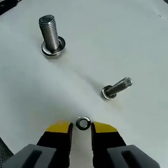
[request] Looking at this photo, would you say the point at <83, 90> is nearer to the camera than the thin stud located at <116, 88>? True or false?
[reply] False
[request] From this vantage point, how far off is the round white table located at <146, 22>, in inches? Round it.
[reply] Around 8 in
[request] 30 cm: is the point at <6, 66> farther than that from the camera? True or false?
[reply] False
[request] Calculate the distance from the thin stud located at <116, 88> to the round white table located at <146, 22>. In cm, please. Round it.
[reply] Around 26 cm
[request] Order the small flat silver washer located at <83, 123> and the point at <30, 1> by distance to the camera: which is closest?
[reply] The small flat silver washer located at <83, 123>
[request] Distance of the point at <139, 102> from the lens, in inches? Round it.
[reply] Around 6 in
